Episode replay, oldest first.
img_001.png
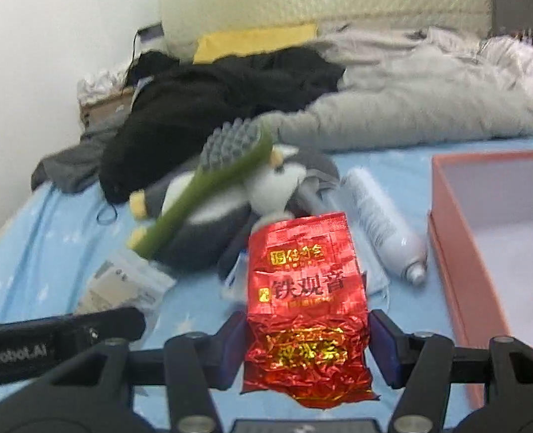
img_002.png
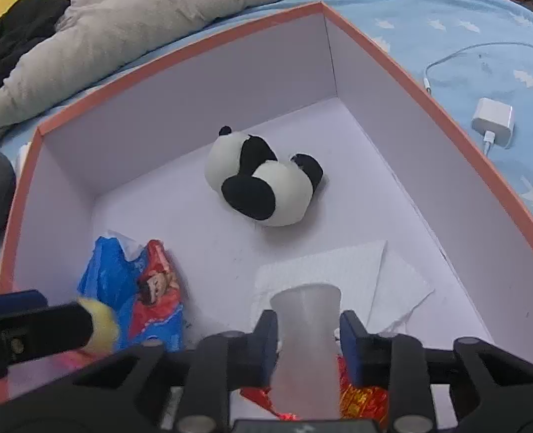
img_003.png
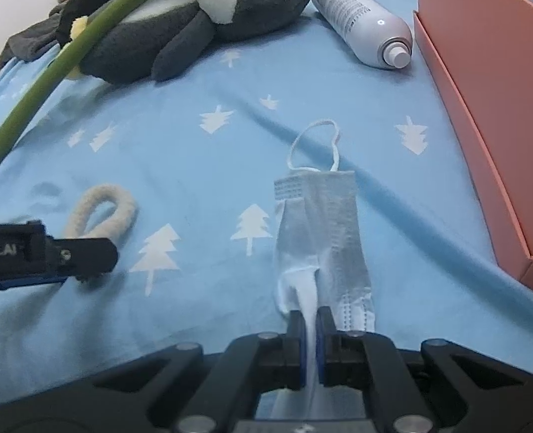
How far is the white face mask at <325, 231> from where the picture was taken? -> 6.1 inches.
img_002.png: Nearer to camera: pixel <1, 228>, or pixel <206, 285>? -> Pixel <206, 285>.
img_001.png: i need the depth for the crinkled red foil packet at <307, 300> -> 5.6 inches.
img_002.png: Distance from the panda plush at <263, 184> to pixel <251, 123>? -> 5.8 inches.
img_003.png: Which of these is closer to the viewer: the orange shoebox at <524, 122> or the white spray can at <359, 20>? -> The orange shoebox.
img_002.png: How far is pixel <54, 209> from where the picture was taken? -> 12.0 inches.
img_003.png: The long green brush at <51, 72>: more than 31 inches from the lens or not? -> No.
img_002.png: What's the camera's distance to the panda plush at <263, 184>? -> 10.3 inches.
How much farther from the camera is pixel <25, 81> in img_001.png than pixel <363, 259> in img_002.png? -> 45.6 inches.
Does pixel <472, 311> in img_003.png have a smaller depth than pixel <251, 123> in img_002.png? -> Yes.
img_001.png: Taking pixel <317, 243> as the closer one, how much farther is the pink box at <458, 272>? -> 6.4 inches.
